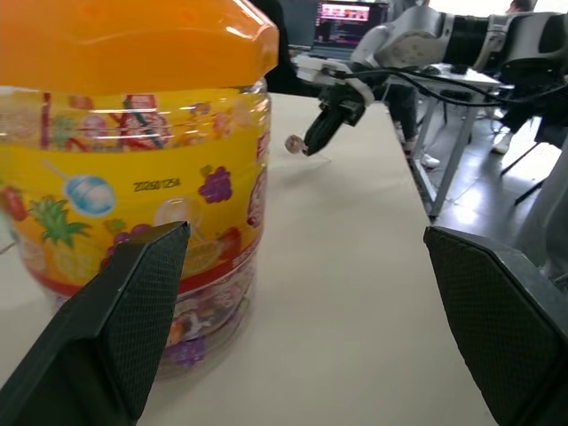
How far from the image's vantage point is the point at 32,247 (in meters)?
0.134

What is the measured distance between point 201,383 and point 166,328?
154 millimetres

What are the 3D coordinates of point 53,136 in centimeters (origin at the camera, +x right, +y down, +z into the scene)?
(-7.2, -2.5, 10.8)

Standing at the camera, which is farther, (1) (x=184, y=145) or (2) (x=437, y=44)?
(2) (x=437, y=44)

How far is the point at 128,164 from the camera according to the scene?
0.378 feet

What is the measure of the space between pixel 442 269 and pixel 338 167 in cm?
41.1

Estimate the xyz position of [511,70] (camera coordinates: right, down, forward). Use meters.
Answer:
(0.251, -0.160, 0.381)

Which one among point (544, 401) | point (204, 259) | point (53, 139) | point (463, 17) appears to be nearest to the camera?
point (544, 401)

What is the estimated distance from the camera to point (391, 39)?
40.8 cm

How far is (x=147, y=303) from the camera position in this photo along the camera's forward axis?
0.070 m

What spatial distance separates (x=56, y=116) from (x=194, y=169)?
4.5 centimetres

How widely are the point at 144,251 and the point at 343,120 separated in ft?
1.313

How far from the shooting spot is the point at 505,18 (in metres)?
0.378

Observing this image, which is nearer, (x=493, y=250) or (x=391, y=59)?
(x=493, y=250)

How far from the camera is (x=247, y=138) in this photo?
0.451 ft

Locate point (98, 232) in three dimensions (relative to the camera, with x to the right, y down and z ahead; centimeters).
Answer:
(-6.7, 0.6, 12.6)

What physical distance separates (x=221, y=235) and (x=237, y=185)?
2.4 cm

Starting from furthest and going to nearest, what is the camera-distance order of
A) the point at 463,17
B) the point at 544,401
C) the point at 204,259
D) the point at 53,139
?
the point at 463,17 → the point at 204,259 → the point at 53,139 → the point at 544,401

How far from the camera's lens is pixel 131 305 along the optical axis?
6.4 cm

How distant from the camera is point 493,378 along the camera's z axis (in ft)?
0.235

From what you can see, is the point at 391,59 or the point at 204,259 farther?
the point at 391,59

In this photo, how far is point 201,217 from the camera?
0.139 m

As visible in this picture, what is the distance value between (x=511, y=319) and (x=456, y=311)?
0.021 metres
